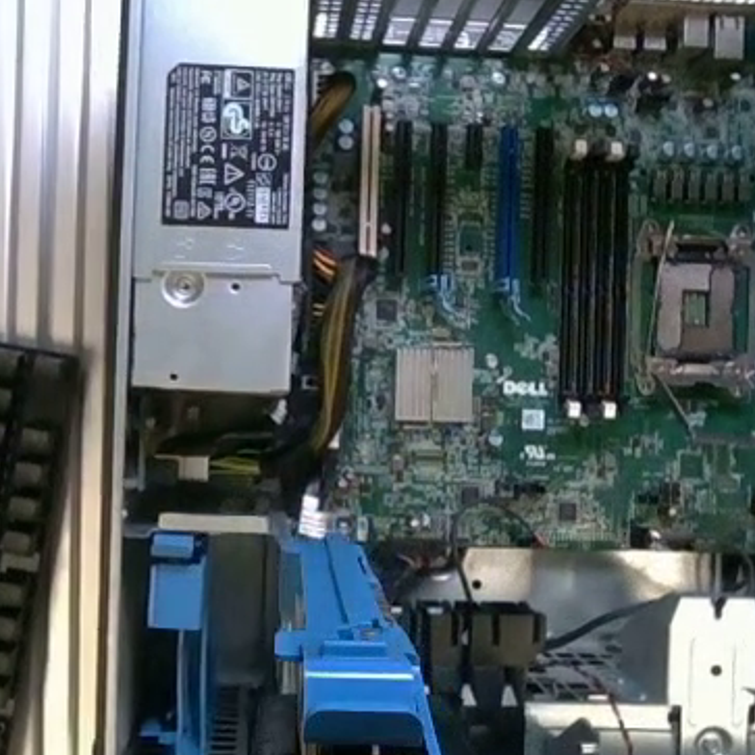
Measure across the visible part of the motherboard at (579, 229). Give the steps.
Physical size ≈ 28.7 cm
Edge pixels: (579, 59), (579, 545)
Size in pixels = 545 - 59 = 486 px
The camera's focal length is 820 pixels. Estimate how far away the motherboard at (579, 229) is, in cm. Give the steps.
Distance = focal length · physical size / size in pixels = 820 · 28.7 / 486 = 48.4 cm
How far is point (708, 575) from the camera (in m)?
0.494
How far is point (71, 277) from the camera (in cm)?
48.6
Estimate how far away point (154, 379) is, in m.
0.325
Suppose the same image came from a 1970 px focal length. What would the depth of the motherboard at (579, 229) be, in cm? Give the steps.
Distance = focal length · physical size / size in pixels = 1970 · 28.7 / 486 = 116.3 cm
